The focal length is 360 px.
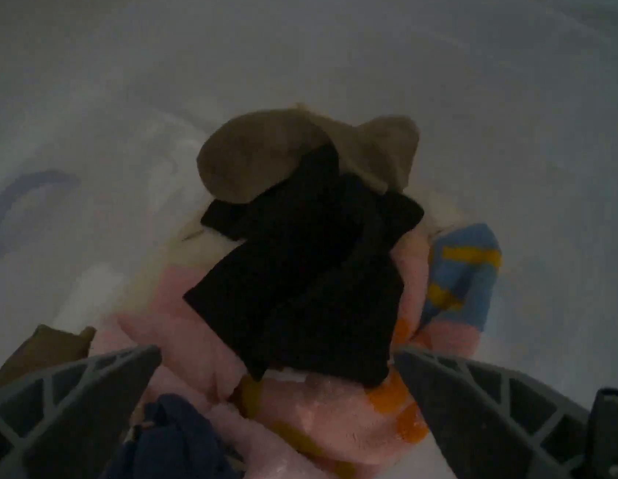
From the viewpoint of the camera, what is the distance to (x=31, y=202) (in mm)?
374

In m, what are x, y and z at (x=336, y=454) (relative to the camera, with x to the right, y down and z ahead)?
(0.019, 0.136, 0.215)

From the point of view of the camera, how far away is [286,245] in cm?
22.1

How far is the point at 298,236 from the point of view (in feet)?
0.733

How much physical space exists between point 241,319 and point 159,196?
22.8 cm

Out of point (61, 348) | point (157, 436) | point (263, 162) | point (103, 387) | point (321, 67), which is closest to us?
point (103, 387)

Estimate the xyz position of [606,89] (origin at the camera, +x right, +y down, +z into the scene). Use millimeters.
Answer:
(303, -153, 322)

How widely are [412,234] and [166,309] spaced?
0.185 meters

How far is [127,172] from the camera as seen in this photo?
0.394 m

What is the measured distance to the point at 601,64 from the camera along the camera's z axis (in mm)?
308

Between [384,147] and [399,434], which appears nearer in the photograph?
[399,434]

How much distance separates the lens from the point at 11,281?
1.067ft

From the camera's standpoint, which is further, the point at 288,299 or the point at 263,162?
the point at 263,162

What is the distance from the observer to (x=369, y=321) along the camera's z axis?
0.221m

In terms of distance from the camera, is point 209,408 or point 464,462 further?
point 209,408

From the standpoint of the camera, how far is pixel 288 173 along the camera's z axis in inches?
11.31

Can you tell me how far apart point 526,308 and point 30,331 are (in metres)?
0.477

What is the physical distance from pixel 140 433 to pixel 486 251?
0.267 m

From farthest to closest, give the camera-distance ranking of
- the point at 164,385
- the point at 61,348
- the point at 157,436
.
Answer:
the point at 61,348, the point at 164,385, the point at 157,436

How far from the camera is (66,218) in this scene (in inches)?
14.28

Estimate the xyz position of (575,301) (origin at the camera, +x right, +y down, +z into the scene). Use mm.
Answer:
(266, 60, 334)

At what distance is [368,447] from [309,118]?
0.750 ft

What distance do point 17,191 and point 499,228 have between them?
55.5 centimetres
